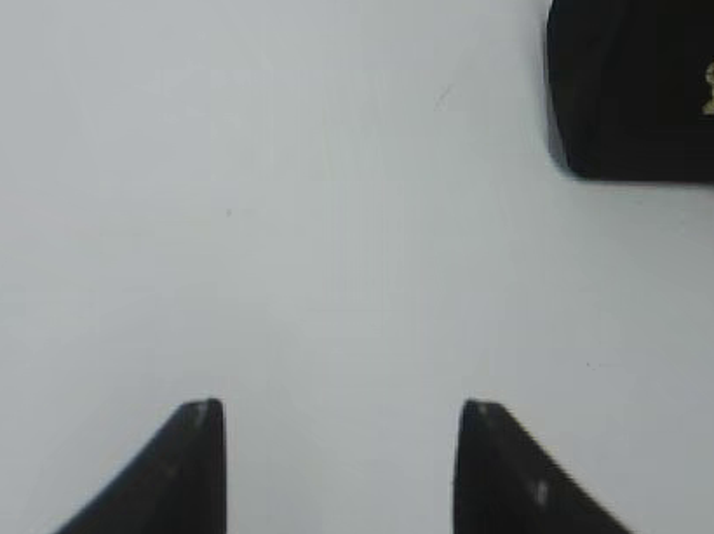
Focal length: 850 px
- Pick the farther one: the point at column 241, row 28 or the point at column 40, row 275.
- The point at column 241, row 28
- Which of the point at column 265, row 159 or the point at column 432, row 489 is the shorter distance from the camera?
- The point at column 432, row 489
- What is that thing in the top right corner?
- It's a black object with rounded corners and a small gold-coloured marking, but too much is cut off to say exactly what it is.
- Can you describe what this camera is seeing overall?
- The view is mostly a plain, pale grey-white surface with a few tiny dark specks. A black item with a bit of gold-coloured marking is partly visible in the upper right corner. Two dark, blurry gripper fingers reach in from the bottom edge, with nothing between them.
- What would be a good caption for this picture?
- An open gripper hovers over a nearly bare pale surface with a black object at the edge of view.
